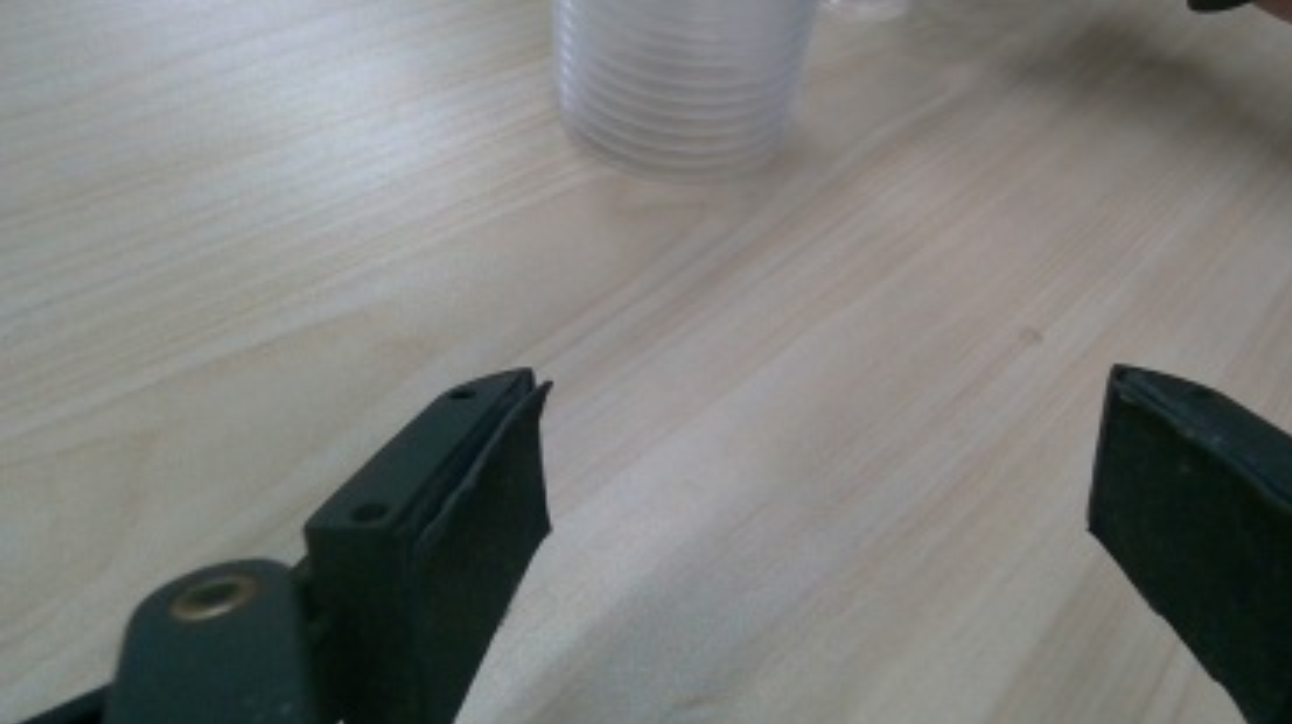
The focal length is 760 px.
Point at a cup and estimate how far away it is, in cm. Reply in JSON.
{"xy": [684, 19], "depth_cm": 17.8}
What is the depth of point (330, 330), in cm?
16.6
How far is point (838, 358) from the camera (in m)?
0.185
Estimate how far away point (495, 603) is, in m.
0.084
